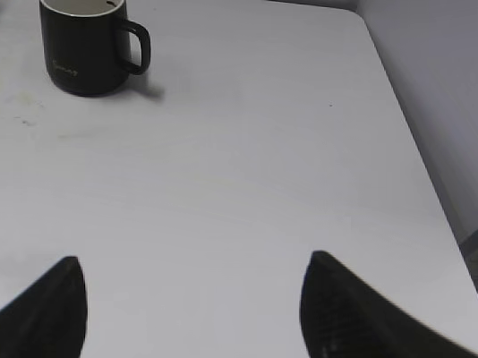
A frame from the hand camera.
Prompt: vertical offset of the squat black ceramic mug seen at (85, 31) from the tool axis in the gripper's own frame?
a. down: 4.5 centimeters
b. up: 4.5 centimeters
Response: b

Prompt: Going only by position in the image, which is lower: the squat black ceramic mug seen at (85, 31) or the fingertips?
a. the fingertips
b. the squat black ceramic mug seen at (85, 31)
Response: a

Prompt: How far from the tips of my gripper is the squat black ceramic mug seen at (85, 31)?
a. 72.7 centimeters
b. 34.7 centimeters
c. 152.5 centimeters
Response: b

